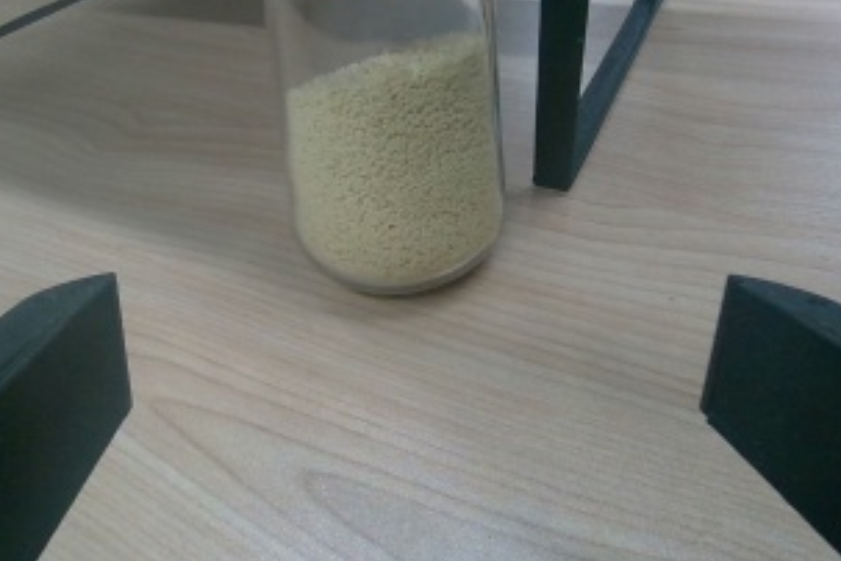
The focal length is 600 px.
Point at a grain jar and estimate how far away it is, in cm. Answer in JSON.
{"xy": [395, 156], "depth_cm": 14.7}
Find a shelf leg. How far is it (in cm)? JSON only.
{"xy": [567, 51], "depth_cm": 17.4}
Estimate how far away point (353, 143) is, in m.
0.146
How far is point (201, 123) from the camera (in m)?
0.277
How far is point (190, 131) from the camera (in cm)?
27.2
